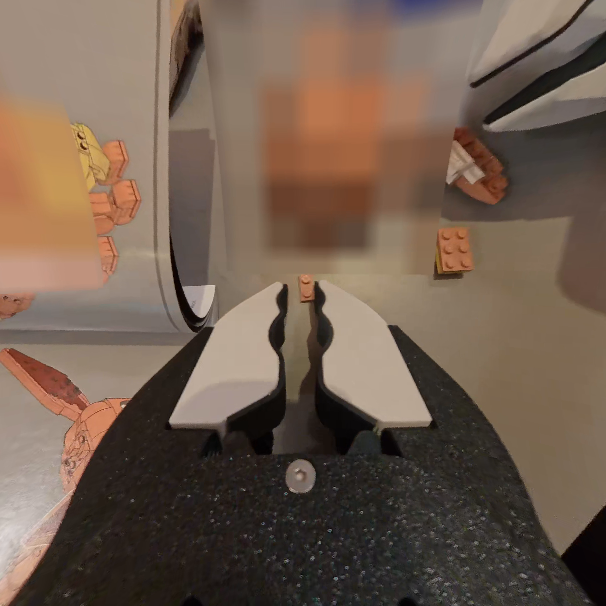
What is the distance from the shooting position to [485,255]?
146 millimetres

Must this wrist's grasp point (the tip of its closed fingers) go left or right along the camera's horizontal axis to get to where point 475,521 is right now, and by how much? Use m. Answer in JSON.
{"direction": "right", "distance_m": 0.031}

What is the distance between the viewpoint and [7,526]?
12.7 cm

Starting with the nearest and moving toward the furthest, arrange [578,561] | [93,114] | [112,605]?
1. [112,605]
2. [93,114]
3. [578,561]

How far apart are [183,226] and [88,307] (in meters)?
0.074

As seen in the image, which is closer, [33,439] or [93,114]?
[93,114]

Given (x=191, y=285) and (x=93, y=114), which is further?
(x=191, y=285)

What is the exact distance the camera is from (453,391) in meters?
0.071

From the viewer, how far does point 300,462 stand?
0.052m

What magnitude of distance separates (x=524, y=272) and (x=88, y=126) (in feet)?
0.697

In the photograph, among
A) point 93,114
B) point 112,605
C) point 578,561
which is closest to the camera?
point 112,605

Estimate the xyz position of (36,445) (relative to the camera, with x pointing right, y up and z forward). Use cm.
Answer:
(-14.0, -7.5, 13.3)

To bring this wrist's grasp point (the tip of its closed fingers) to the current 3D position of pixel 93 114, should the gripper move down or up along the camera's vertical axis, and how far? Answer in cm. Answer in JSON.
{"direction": "up", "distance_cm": 5.7}

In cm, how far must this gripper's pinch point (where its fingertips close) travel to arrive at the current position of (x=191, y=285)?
6.3

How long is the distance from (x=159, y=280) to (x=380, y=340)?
0.084 metres

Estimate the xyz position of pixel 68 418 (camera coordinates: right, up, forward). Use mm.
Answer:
(-124, -61, 135)

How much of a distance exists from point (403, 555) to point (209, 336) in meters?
0.076

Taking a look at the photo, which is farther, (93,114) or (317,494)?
(93,114)

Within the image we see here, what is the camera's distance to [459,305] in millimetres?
142

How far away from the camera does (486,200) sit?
140mm

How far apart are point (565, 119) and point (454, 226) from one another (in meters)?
0.058

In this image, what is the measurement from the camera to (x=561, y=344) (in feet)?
0.445

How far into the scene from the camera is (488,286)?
0.468 feet

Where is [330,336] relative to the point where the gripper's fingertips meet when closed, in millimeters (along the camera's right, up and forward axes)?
(11, -22, -51)

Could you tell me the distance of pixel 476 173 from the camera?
142mm

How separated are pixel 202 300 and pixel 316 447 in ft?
0.321

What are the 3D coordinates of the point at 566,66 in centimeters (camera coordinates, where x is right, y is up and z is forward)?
(9.8, 8.8, 9.5)
